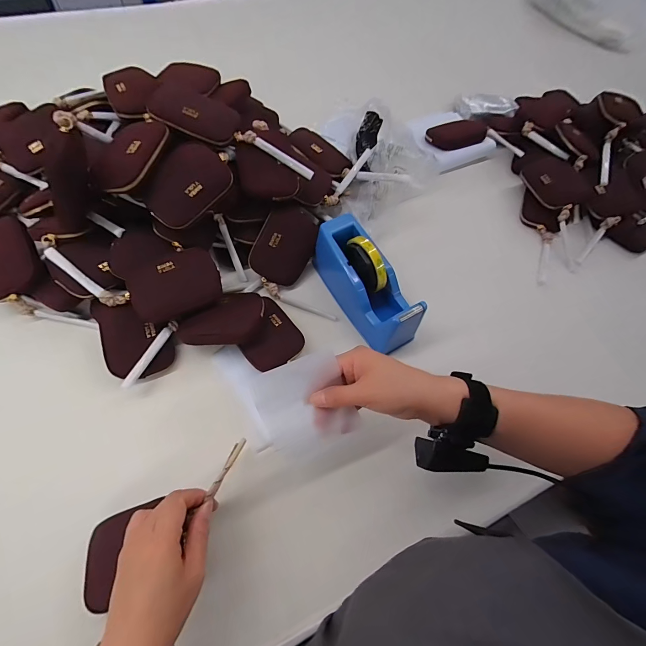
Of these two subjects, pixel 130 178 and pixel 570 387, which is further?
pixel 570 387

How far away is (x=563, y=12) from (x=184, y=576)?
5.340 feet

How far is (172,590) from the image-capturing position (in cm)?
26.2

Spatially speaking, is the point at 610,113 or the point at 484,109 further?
the point at 484,109

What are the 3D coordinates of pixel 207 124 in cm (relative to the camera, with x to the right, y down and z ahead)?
(-17.1, -29.3, 47.6)

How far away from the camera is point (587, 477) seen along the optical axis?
0.30 meters

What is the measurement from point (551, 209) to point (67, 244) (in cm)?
80.6

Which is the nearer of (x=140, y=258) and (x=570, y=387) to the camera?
(x=140, y=258)

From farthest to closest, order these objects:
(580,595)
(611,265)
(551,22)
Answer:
(551,22) > (611,265) > (580,595)

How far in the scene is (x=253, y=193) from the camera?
18.71 inches

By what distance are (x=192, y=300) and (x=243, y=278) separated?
10.6 centimetres

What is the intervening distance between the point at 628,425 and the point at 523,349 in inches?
39.23

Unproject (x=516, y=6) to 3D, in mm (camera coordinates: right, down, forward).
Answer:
(683, -1117, 1140)

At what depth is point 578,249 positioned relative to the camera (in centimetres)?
60.9

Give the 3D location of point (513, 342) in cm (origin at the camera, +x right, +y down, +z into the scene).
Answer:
(70.4, 7.4, 119.5)

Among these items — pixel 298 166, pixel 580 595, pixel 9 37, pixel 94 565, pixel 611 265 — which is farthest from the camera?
pixel 9 37

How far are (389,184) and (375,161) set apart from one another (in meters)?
0.07

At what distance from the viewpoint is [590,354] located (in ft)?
3.37

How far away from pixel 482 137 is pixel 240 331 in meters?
0.66

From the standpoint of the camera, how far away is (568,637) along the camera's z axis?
0.19 meters

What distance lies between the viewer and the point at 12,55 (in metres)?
0.87

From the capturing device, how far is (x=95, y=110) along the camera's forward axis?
1.719ft

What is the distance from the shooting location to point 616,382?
1.07m
